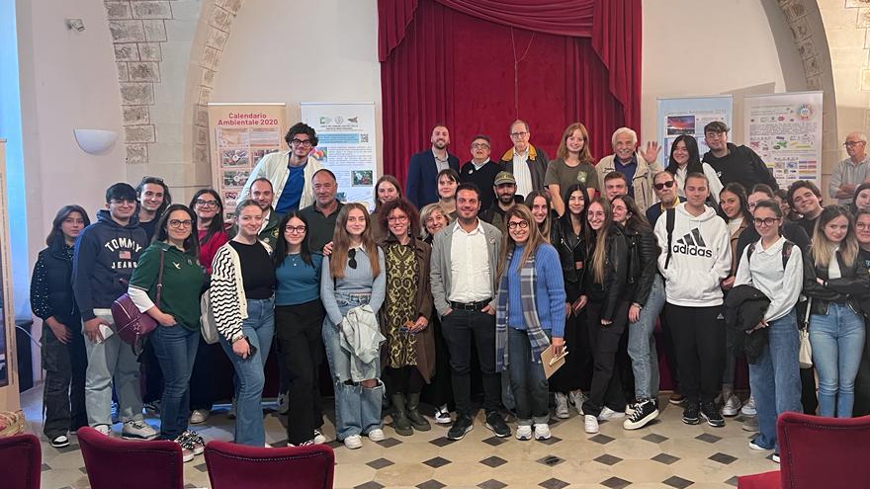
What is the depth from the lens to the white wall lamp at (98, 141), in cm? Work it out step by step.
Edge pixels: (74, 138), (117, 138)
True size parallel to the image plane ≈ 40.2 cm
Size in the image = 117 - 74 = 43 px
Focal length ≈ 780 px
Depth = focal length × true size / size in the image = 780 × 40.2 / 43 = 729.2 cm
